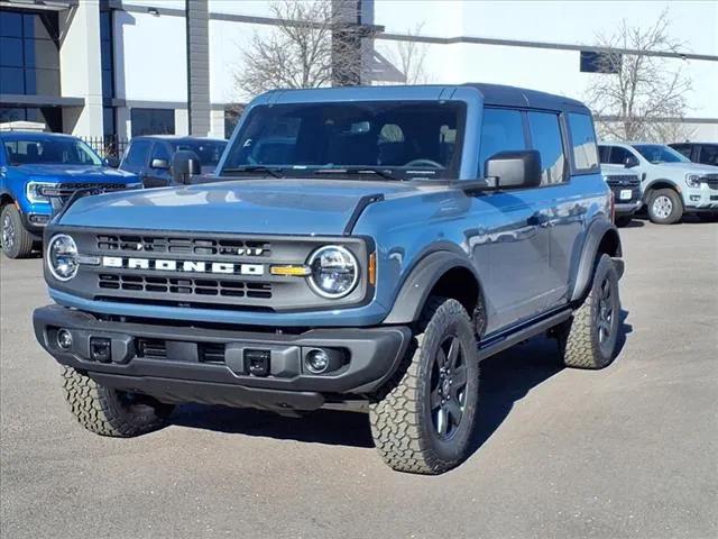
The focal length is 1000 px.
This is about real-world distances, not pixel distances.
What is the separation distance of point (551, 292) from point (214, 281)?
9.16 ft

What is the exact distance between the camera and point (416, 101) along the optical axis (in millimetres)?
6031

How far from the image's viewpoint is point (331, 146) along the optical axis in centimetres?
609

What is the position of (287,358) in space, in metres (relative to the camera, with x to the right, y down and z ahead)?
(-0.31, 0.39, 4.40)

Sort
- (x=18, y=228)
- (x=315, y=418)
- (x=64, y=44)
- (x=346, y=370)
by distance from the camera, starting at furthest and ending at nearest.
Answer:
(x=64, y=44)
(x=18, y=228)
(x=315, y=418)
(x=346, y=370)

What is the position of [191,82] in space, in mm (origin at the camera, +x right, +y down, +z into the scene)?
(-6289, -7004, 37469)

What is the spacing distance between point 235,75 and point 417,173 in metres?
33.8

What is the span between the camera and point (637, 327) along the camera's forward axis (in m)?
9.24

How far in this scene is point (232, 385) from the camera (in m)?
4.56

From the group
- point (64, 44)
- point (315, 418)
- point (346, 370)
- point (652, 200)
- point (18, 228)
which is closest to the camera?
point (346, 370)

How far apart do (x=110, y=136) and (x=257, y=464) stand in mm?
31376

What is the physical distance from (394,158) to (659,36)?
150 feet

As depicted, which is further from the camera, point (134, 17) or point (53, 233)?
point (134, 17)

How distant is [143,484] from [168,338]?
0.88m

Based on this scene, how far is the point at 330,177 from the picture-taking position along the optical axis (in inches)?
229

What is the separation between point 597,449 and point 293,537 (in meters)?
2.00

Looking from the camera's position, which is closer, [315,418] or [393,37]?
[315,418]

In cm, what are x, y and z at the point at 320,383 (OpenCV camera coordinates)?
(-17, 51, 445)

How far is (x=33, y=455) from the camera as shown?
549cm

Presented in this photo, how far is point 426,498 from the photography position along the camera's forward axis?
15.6ft

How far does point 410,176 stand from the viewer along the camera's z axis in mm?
5699

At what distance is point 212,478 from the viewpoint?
5094 mm

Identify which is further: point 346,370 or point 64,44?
point 64,44
